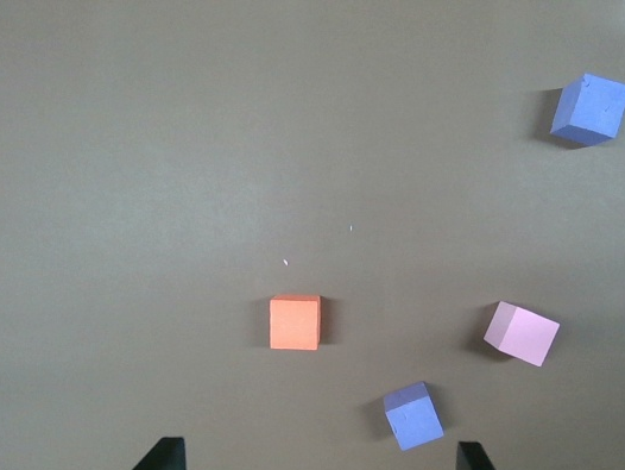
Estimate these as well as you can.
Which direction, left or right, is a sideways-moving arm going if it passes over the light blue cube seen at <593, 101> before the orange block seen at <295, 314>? left
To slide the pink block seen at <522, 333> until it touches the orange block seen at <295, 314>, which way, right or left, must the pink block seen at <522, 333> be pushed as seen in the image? left
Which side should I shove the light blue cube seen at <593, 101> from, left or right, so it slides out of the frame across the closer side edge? left
